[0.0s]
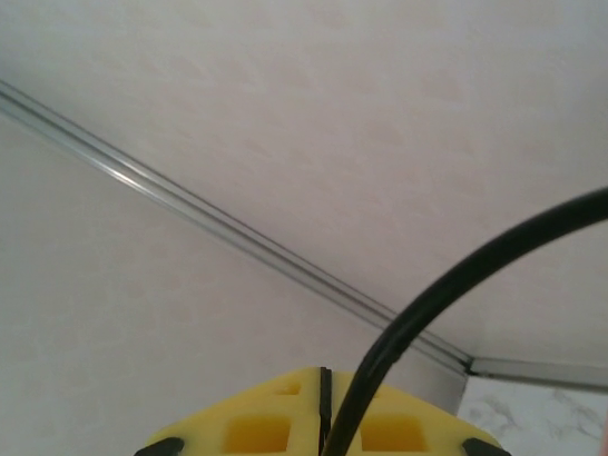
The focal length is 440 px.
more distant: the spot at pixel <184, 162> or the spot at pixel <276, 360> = spot at pixel <276, 360>
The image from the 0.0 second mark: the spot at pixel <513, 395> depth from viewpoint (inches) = 24
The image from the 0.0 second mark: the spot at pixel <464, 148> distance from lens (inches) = 11
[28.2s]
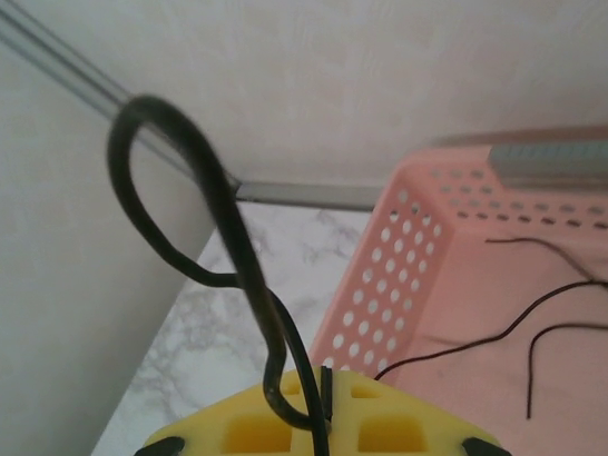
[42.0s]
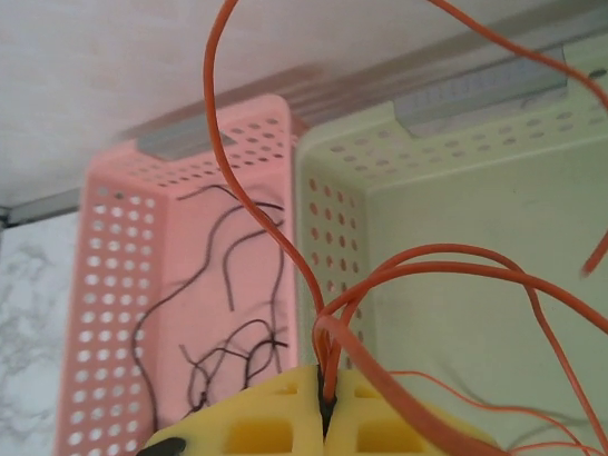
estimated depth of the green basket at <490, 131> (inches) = 9
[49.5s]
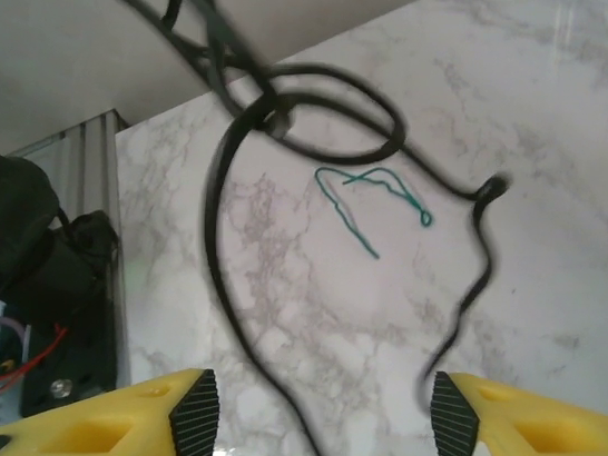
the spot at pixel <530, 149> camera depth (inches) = 14
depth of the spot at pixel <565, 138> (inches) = 14
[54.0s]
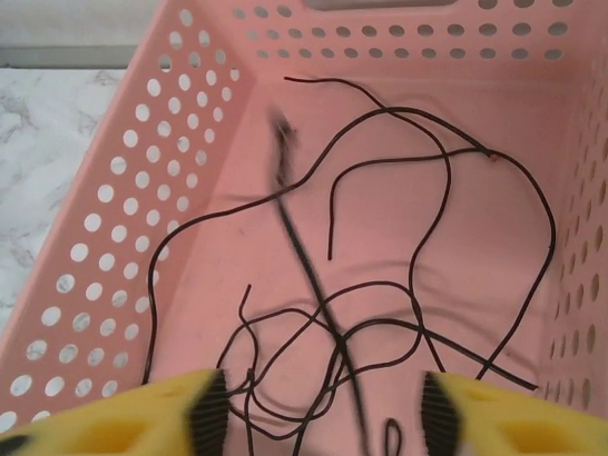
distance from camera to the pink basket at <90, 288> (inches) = 9
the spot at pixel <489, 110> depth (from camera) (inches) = 9
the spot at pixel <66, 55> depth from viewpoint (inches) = 16
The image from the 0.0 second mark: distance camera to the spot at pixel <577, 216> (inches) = 2
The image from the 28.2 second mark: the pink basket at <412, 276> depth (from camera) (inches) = 12
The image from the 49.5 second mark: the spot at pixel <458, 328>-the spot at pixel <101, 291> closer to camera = spot at pixel <458, 328>
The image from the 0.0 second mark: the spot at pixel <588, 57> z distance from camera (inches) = 7
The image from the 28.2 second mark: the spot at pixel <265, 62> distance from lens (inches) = 13
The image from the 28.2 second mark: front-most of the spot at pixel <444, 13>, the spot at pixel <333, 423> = spot at pixel <333, 423>
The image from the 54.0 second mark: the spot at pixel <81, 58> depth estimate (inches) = 15
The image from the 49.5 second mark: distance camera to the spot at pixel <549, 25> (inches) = 18
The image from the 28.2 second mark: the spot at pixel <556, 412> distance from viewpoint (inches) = 9
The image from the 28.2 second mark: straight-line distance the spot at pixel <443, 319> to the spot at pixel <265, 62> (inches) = 9
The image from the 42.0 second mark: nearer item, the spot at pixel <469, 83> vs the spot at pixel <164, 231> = spot at pixel <469, 83>
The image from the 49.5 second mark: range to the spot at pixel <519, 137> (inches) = 14
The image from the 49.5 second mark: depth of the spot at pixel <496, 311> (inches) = 11
